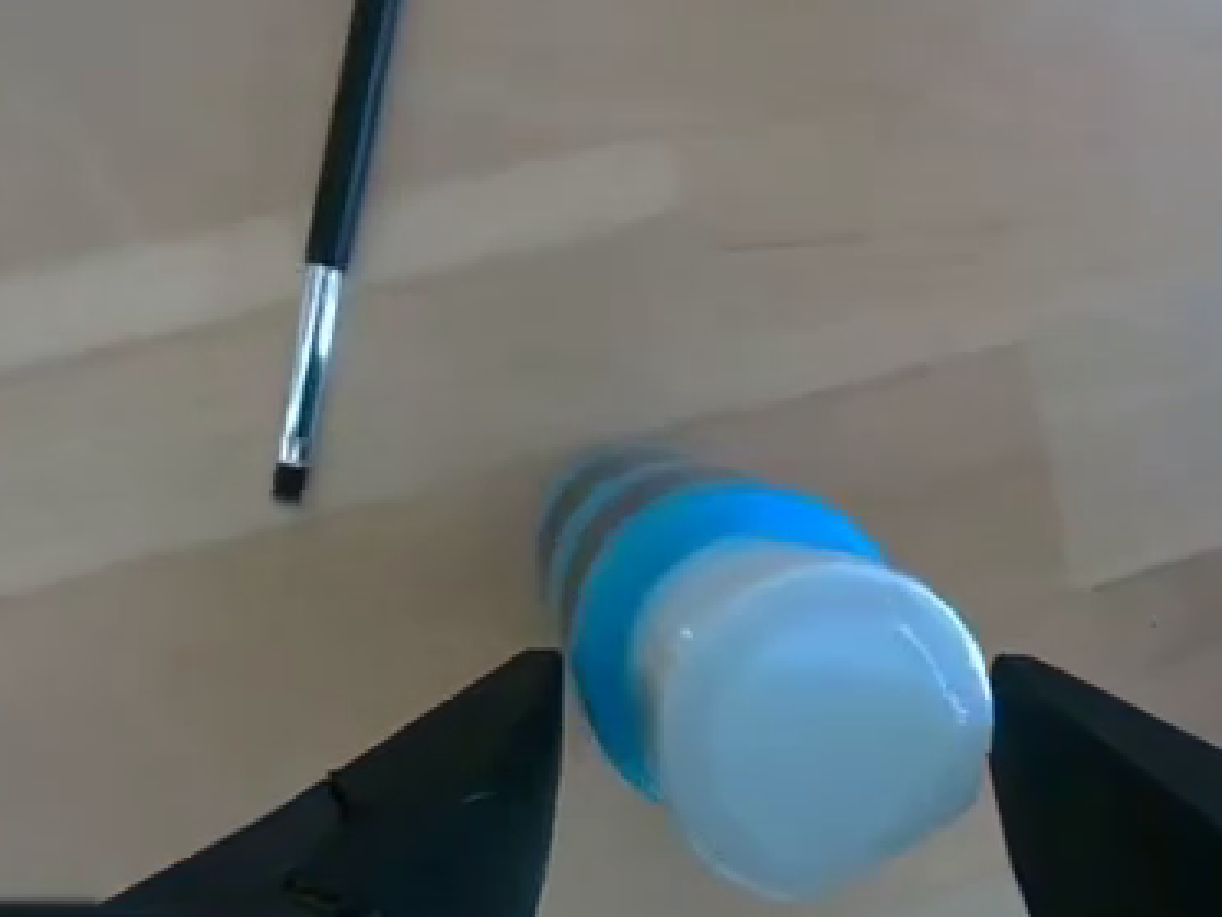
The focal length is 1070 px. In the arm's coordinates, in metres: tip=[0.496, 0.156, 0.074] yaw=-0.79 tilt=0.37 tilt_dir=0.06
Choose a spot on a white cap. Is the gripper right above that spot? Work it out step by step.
White cap: pixel (829, 718)
Spot straight below the gripper: (771, 699)
Gap right in the image ≈ -0.006 m (as if seen from straight overhead; perspective puts the point's pixel right of the landing spot)
Gap up in the image ≈ 0.006 m
Image right, in the arm's axes = (cos(yaw), sin(yaw)) = (cos(-0.79), sin(-0.79)) = (0.704, -0.710)
Image up, in the arm's axes = (-sin(yaw), cos(yaw)) = (0.710, 0.704)
Move = gap right × image right + gap up × image up = -0.006 × (0.704, -0.710) + 0.006 × (0.710, 0.704) = (0.000, 0.008) m
Goal = tip + move = (0.496, 0.156) + (0.000, 0.008) = (0.496, 0.164) m
Distance to move = √(0.000² + 0.008²) = 0.008 m
Lined up (within 0.02 m)? 0.008 < 0.02, so yes
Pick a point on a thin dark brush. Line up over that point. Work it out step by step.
Thin dark brush: pixel (343, 208)
Spot straight below the gripper: (771, 699)
Gap right in the image ≈ -0.045 m
Gap up in the image ≈ 0.061 m
Image right, in the arm's axes = (cos(yaw), sin(yaw)) = (cos(-0.79), sin(-0.79)) = (0.704, -0.710)
Image up, in the arm's axes = (-sin(yaw), cos(yaw)) = (0.710, 0.704)
Move = gap right × image right + gap up × image up = -0.045 × (0.704, -0.710) + 0.061 × (0.710, 0.704) = (0.012, 0.075) m
Goal = tip + move = (0.496, 0.156) + (0.012, 0.075) = (0.508, 0.231) m
Distance to move = √(0.012² + 0.075²) = 0.076 m
Lined up to begin with (within 0.02 m)? 0.076 ≥ 0.02, so no
